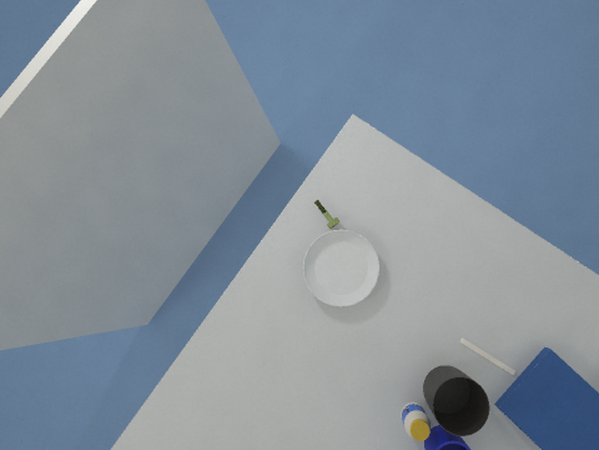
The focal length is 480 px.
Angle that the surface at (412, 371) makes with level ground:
0 degrees
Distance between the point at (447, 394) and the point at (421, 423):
5 inches
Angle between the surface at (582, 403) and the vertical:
90 degrees
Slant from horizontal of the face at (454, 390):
0 degrees
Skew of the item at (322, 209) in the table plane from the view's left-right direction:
52 degrees
